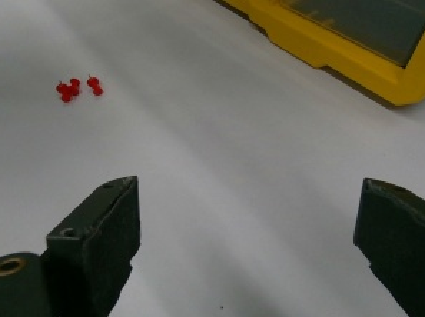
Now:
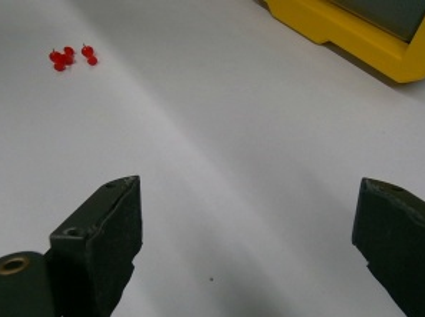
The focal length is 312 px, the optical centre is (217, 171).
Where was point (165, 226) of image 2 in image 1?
[173, 255]
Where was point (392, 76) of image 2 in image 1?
[389, 99]
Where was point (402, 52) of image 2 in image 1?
[398, 76]
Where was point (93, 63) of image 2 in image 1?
[99, 93]
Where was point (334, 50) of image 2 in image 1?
[331, 73]
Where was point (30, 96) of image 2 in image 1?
[38, 127]
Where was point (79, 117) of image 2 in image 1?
[86, 148]
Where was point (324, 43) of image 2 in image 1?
[321, 67]
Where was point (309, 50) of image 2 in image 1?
[308, 74]
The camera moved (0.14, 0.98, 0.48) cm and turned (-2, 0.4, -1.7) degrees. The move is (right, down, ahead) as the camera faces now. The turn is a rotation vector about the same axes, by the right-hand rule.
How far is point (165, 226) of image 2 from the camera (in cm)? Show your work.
In image 1: (173, 255)
Lens distortion: small
Corrected for the turn = (173, 255) rotated by (2, -0.4, 1.7) degrees = (169, 242)
Disparity in y = 242 - 226 = 16 px
Pixels from centre = 242 - 171 = 71 px
Depth = (focal length * move down - pixels from centre * move ahead) / disparity = (312 * 0.98 - 71 * 0.48) / 16 = (305.76 - 34.08) / 16 = 271.68 / 16 = 17.0 cm
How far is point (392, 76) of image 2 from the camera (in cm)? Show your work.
In image 1: (389, 99)
Lens distortion: small
Corrected for the turn = (389, 99) rotated by (2, -0.4, 1.7) degrees = (390, 93)
Disparity in y = 93 - 76 = 17 px
Pixels from centre = 93 - 171 = -78 px
Depth = (focal length * move down - pixels from centre * move ahead) / disparity = (312 * 0.98 - (-78) * 0.48) / 17 = (305.76 - (-37.44)) / 17 = 343.2 / 17 = 20.2 cm
